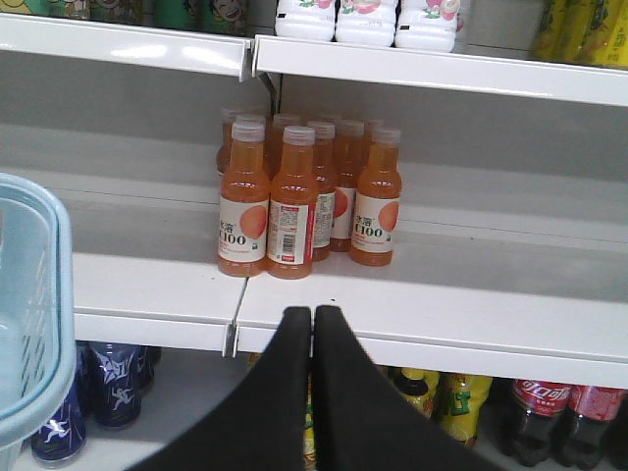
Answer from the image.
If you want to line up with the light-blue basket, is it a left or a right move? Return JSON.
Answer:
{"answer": "left"}
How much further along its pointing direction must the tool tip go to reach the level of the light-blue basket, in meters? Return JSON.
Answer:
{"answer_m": 0.176}
